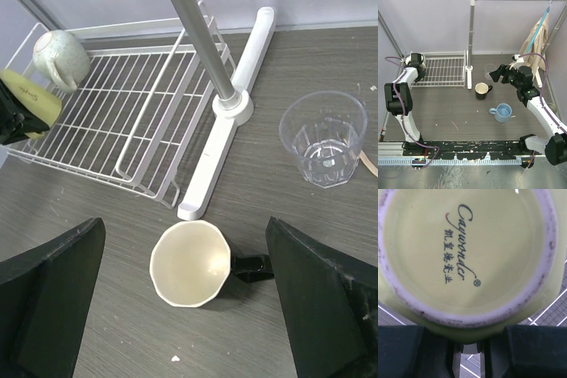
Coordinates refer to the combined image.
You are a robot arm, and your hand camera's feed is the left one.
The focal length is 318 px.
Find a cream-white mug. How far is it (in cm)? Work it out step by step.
Location: (61, 57)
Opposite edges: (46, 77), (78, 39)
Apparent size = sqrt((78 - 46)^2 + (77 - 39)^2) = 50 px
Actual size ≈ 9.6 cm
Depth = focal length * actual size / apparent size = 318 * 9.6 / 50 = 61.1 cm
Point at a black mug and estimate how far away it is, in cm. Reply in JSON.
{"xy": [189, 264], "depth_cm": 34.3}
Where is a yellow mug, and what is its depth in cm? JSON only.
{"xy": [30, 96], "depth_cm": 56.0}
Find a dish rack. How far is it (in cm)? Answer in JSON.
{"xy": [121, 120], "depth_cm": 60.2}
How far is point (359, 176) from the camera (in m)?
0.369
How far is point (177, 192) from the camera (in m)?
0.470
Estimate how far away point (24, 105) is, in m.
0.553
